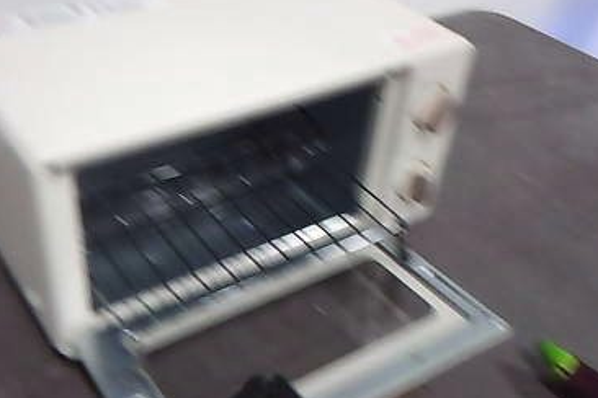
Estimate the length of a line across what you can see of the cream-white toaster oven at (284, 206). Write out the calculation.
Actual size ≈ 37.9 cm
Opposite edges: (3, 255), (440, 179)
Size in the image = sqrt((440 - 3)^2 + (255 - 179)^2) = 444 px
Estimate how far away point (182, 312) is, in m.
0.57
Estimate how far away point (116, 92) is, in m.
0.49
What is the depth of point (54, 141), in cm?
44.2
